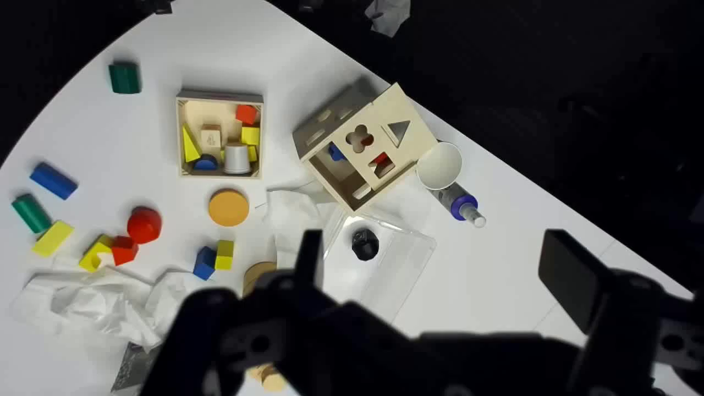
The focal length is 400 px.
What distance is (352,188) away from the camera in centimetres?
73.2

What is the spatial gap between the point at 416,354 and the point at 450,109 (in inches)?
64.86

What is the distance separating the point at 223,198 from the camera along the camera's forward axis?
73.7cm

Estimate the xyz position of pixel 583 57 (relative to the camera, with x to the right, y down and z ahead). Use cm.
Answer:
(94.4, -58.7, 166.7)

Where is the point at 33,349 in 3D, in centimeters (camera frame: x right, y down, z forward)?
(-63.0, 29.4, 79.2)

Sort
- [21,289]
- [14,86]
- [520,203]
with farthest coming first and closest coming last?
[14,86], [520,203], [21,289]

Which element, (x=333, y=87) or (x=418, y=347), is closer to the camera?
(x=418, y=347)

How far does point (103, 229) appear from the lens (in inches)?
28.59

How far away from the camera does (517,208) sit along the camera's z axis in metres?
0.929

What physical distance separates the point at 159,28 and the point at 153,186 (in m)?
0.265

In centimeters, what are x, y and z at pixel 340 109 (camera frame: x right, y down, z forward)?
(-2.5, -15.1, 67.8)

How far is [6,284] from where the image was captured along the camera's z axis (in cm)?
72.2

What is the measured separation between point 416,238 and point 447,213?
0.104 metres

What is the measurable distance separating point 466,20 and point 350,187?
3.619 ft

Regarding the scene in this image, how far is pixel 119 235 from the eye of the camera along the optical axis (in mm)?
739

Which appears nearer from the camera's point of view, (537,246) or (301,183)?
(301,183)

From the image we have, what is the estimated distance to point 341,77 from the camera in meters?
0.717

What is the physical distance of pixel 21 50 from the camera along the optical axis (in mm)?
1165

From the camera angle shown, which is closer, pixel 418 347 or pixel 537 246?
pixel 418 347

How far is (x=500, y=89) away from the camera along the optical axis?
1648mm

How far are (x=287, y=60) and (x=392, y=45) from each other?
35.70 inches

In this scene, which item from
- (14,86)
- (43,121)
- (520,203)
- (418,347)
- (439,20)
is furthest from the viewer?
(439,20)

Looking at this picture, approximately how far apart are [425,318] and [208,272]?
1.768 feet
